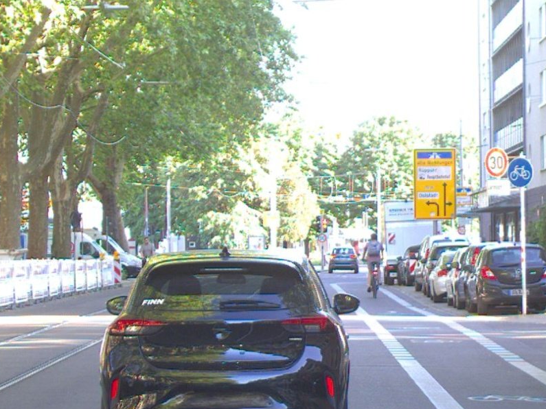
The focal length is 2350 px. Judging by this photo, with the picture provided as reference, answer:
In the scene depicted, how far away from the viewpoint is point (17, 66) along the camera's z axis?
252 feet

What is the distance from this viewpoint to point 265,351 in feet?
49.9

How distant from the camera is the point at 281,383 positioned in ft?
49.8

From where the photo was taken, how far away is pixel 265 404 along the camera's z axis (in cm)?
1511

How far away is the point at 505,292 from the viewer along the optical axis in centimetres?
4877
